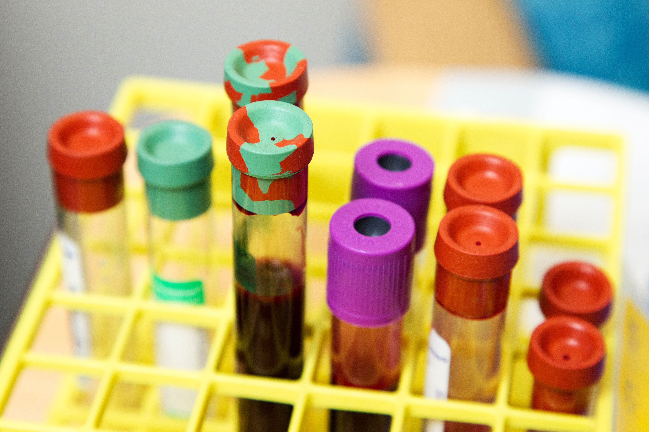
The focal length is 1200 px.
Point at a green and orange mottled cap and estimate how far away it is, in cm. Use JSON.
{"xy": [270, 139], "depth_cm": 23.5}
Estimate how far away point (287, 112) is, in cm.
23.9
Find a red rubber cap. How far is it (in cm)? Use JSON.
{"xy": [86, 161], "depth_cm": 26.5}
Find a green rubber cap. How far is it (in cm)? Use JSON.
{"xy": [176, 169], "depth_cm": 26.2}
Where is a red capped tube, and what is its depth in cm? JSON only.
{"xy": [89, 221], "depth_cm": 28.4}
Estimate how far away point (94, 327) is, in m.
0.30
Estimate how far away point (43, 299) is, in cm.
27.6
